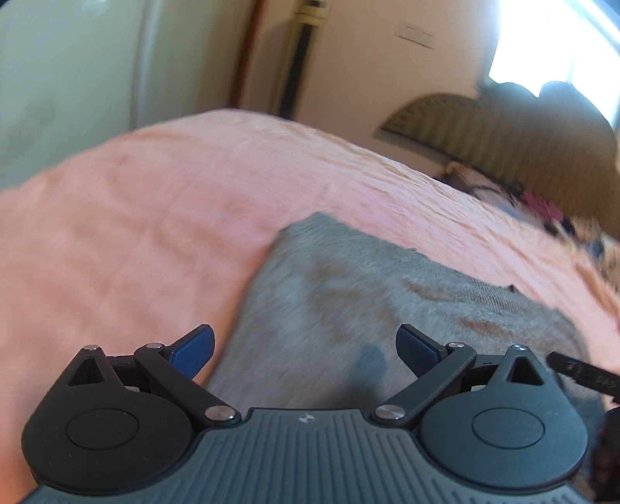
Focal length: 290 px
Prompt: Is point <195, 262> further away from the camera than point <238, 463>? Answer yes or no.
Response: yes

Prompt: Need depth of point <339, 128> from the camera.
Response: approx. 1.309 m

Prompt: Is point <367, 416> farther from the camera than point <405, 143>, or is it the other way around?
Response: point <405, 143>

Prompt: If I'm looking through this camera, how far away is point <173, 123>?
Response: approx. 0.450 m

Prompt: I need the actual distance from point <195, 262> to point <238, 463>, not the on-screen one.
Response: approx. 0.183 m

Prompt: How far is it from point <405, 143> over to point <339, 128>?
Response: approx. 0.336 m

